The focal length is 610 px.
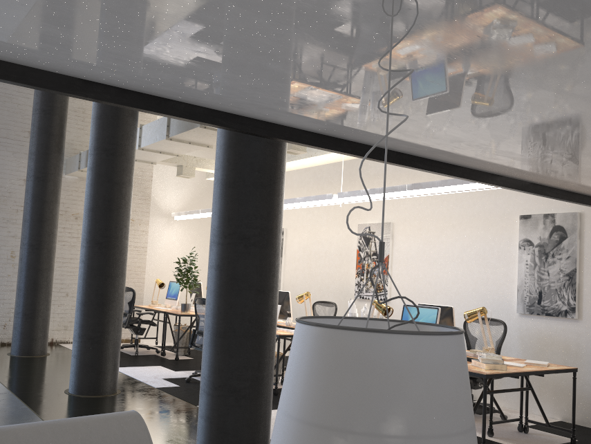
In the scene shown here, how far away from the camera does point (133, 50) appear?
2.45 m

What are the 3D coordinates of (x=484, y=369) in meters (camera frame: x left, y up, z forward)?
(-1.61, -1.26, 5.28)

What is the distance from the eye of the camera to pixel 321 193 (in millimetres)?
10784

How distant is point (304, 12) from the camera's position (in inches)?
79.7

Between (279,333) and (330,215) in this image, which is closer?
(279,333)

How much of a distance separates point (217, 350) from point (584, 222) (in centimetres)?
470

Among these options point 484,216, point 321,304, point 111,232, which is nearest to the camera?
point 111,232

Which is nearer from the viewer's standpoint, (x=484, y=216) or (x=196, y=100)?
(x=196, y=100)

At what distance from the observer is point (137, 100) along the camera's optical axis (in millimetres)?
3006

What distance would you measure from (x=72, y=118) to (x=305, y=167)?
4.65 metres

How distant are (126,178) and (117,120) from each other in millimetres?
659

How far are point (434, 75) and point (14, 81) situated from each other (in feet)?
5.94

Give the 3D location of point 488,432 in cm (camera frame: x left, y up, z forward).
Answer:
(-185, -202, 592)

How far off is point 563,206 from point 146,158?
5552mm

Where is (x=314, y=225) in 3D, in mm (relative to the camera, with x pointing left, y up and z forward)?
(-340, -68, 10830)

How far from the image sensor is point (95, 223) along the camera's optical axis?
266 inches

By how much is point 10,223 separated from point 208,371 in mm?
7498

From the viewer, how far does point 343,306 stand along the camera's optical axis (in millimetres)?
10008

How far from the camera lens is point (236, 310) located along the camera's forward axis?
421cm

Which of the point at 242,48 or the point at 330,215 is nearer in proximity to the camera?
the point at 242,48

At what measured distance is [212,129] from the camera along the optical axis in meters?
6.75

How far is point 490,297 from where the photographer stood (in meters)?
7.79

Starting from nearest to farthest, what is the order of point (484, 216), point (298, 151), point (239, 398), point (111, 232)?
point (239, 398) → point (111, 232) → point (298, 151) → point (484, 216)
